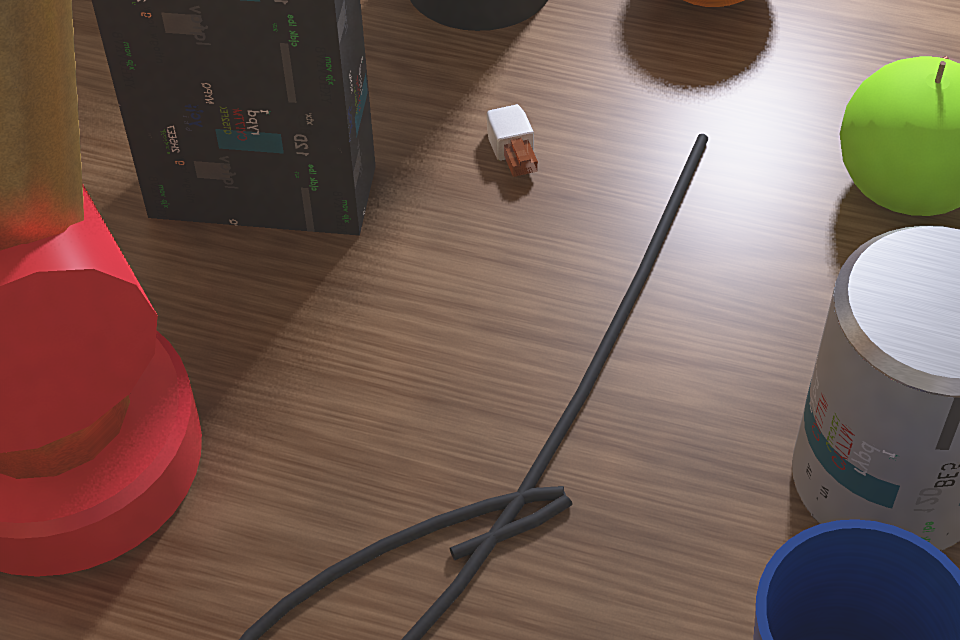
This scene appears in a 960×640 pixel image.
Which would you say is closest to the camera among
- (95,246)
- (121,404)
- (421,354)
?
(95,246)

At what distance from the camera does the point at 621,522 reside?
0.605m

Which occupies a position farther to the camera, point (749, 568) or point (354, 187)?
point (354, 187)

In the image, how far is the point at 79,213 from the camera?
0.513 meters

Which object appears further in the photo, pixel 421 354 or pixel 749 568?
pixel 421 354

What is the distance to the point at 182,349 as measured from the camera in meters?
0.660

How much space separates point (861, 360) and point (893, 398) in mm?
16

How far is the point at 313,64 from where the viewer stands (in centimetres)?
62.2

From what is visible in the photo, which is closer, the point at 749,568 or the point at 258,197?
the point at 749,568

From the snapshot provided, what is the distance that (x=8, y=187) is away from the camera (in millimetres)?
474

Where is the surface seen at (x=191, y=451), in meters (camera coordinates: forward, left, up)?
(0.607, 0.111, -0.050)

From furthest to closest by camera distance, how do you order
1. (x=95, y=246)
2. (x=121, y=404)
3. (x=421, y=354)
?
(x=421, y=354) > (x=121, y=404) > (x=95, y=246)

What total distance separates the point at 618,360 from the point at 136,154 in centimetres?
22.3

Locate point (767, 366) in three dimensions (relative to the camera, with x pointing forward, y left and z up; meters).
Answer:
(0.651, -0.118, -0.019)

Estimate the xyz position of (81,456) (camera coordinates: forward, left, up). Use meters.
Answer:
(0.579, 0.146, -0.050)

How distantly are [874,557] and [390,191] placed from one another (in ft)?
1.019

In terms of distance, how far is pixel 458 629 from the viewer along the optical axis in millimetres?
577

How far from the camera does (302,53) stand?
2.028 ft

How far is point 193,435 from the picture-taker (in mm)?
608

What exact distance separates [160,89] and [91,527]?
0.600 feet

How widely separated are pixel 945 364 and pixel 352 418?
239 millimetres

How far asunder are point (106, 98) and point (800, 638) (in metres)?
0.427

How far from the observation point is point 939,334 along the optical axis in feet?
1.706
